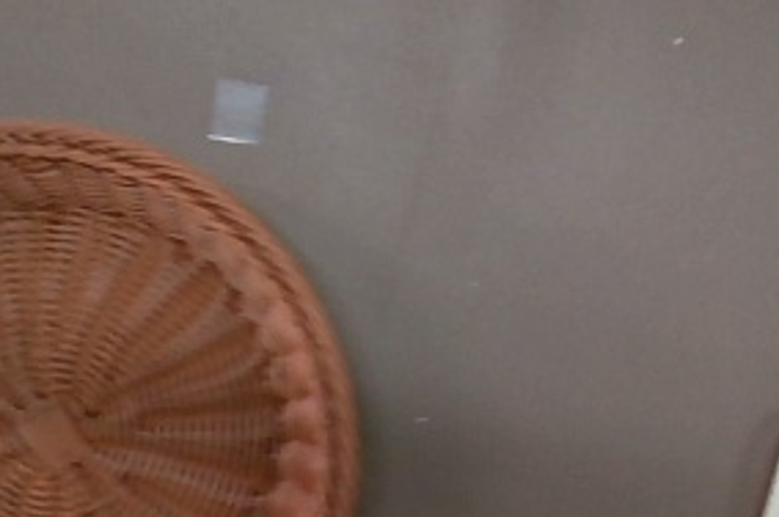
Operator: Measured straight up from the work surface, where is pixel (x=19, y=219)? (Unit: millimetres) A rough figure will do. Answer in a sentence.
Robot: It's 16 mm up.
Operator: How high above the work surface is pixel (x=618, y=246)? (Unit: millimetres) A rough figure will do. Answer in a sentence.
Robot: It's 0 mm up.
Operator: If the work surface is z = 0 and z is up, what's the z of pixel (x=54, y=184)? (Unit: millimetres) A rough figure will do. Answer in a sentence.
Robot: It's 32 mm up.
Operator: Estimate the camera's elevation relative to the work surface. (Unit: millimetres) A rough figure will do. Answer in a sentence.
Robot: It's 528 mm up.
